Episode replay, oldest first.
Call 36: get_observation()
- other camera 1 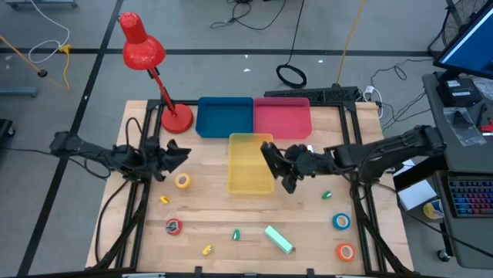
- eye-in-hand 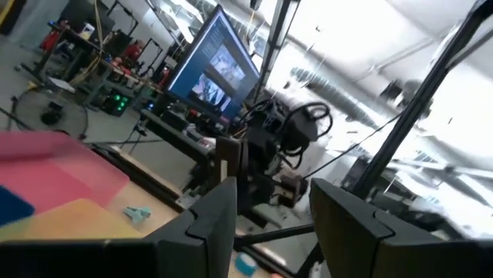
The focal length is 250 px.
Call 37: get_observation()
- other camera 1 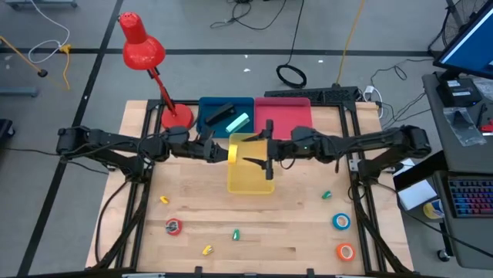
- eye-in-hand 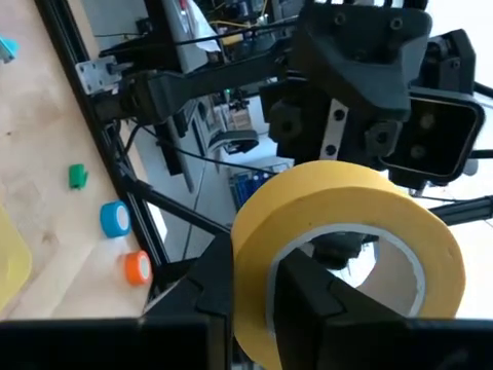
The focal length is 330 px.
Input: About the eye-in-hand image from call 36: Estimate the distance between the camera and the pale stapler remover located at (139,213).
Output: Depth: 0.54 meters.
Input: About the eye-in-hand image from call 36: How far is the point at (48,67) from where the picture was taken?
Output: I'd say 3.80 meters.
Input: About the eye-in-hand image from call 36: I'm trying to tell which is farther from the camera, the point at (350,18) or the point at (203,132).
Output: The point at (350,18) is deeper.
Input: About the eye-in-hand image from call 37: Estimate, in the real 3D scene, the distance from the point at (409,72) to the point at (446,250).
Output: It's about 0.11 meters.
